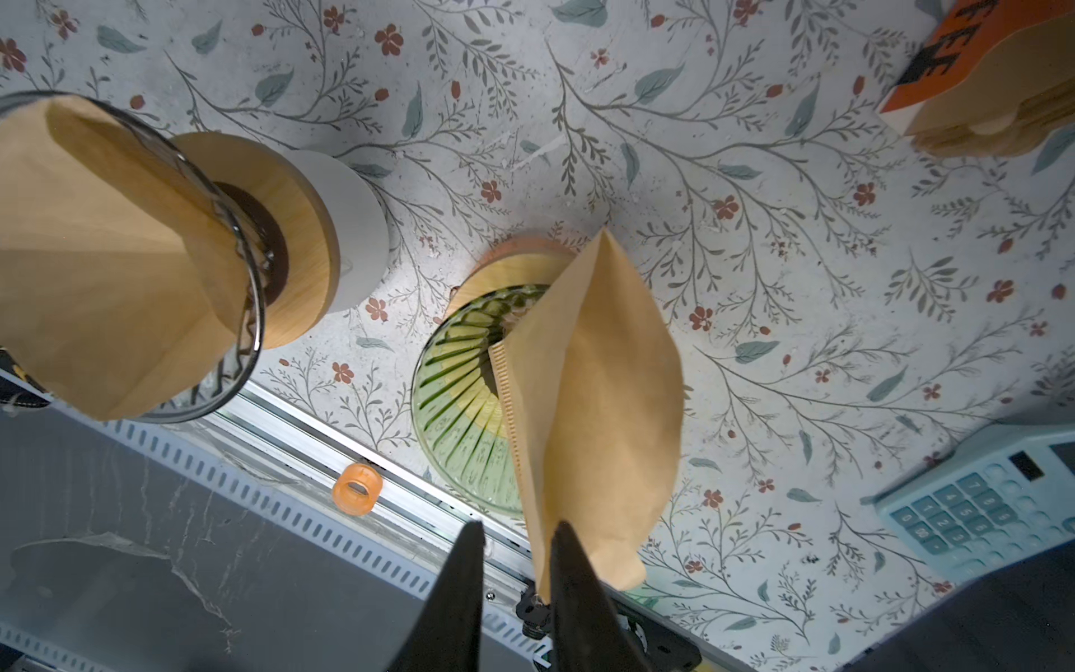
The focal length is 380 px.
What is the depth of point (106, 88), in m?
0.254
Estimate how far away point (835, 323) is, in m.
0.284
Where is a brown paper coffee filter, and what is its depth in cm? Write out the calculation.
Position in the image: (125, 278)
Opposite edges: (124, 127), (124, 416)
Apparent span = 416 − 127 = 289 px
Physical span ≈ 9.7 cm
Distance from the camera = focal length × physical span / apparent span = 380 × 9.7 / 289 = 12.8 cm
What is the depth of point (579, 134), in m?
0.250
